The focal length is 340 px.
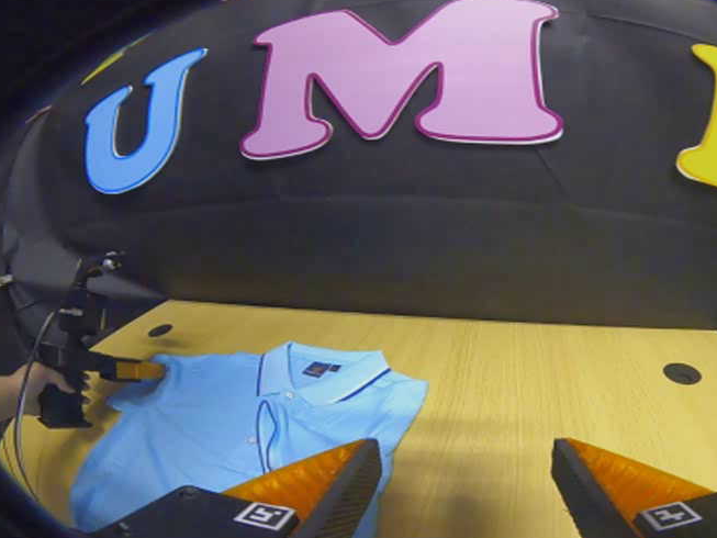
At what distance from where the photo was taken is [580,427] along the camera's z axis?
0.24 meters

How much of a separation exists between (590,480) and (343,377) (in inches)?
13.53

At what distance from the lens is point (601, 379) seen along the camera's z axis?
0.981ft

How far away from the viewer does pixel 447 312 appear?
508 millimetres

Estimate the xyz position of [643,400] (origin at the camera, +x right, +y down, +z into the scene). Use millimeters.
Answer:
(312, 160, 239)

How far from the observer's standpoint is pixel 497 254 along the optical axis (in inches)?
16.25

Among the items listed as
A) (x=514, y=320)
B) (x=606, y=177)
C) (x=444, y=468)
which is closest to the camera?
(x=444, y=468)

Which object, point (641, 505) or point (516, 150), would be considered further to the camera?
point (516, 150)

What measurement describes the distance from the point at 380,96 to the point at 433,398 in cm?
39.9

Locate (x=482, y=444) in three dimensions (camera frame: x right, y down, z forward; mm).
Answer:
(107, 185, 254)

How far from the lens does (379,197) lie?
42.1 centimetres

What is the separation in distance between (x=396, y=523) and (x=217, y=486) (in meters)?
0.19

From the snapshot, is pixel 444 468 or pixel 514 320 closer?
pixel 444 468

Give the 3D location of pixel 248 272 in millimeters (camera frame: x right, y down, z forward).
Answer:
(-214, -1, 607)

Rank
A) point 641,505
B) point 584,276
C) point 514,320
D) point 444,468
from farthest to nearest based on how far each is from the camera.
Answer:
point 514,320, point 584,276, point 444,468, point 641,505

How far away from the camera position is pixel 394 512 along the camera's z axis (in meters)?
0.20

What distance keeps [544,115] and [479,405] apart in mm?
373

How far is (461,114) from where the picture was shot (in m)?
0.32

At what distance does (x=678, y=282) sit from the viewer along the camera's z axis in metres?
0.31

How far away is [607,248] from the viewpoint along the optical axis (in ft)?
1.11

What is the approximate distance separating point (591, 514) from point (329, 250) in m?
0.48

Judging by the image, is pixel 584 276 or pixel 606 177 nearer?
pixel 606 177

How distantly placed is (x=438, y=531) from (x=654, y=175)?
47.8 centimetres
